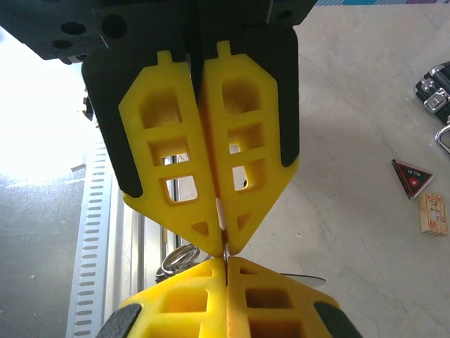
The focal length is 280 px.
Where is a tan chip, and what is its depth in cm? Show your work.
Position in the image: (434, 213)
Edges: (430, 194), (434, 233)
Apparent size = sqrt((434 - 430)^2 + (233 - 194)^2) = 39 px
True size: about 6.0 cm
Depth = focal length * true size / apparent size = 280 * 6.0 / 39 = 43.1 cm
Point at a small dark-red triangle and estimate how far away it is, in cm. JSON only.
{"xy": [411, 178], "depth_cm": 43.0}
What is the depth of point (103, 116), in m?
0.071
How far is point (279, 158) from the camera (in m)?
0.083
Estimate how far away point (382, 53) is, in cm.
57.0
